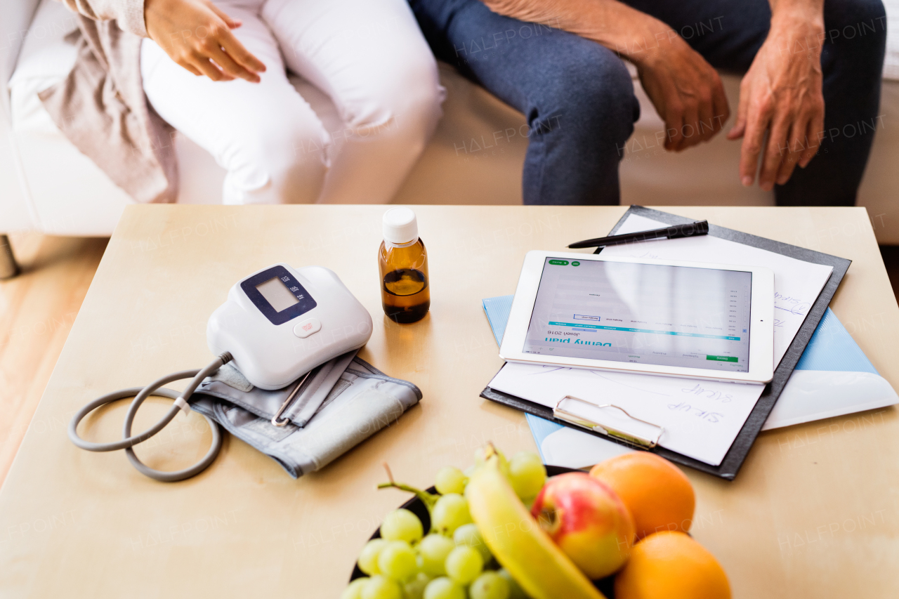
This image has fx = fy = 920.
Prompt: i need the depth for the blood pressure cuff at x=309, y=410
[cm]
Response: That's 75.5 centimetres.

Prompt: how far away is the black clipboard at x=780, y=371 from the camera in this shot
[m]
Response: I'd say 0.777 metres.

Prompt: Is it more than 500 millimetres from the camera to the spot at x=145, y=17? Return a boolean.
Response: True

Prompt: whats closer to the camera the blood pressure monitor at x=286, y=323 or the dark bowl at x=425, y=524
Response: The dark bowl.

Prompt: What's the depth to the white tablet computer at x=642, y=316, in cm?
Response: The white tablet computer at x=642, y=316 sits about 83.5 centimetres away.

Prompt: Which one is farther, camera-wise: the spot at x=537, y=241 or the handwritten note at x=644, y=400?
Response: That would be the spot at x=537, y=241.

